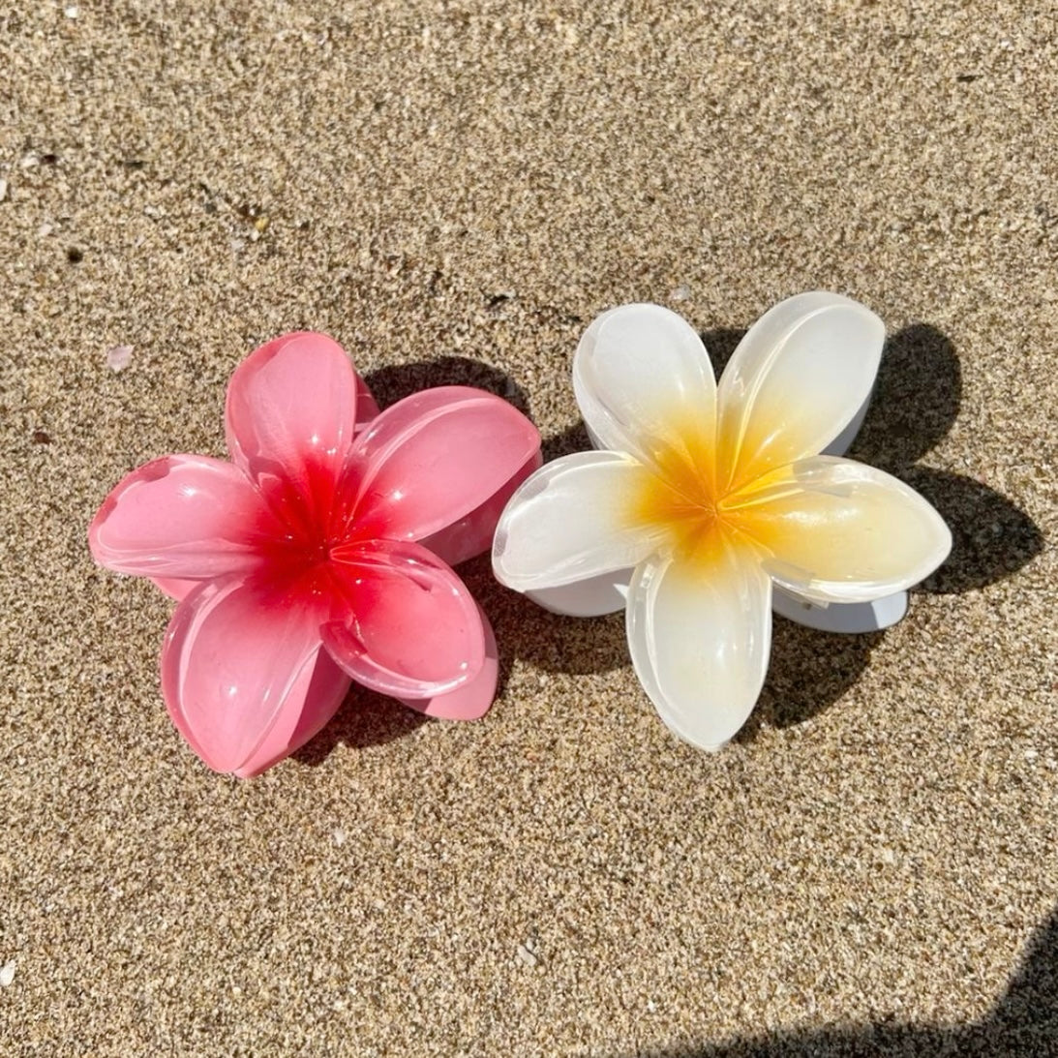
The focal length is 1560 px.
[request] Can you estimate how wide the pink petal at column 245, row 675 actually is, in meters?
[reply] roughly 0.027 m
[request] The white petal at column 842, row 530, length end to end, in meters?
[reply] I'd say 0.037 m.
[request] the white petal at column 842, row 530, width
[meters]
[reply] The white petal at column 842, row 530: about 0.024 m.
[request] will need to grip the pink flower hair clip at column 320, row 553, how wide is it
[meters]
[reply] Around 0.076 m, I'd say.
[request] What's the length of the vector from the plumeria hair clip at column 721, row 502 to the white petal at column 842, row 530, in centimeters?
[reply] roughly 2.1 cm
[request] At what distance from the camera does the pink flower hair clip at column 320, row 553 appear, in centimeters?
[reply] Close to 27.2 cm.
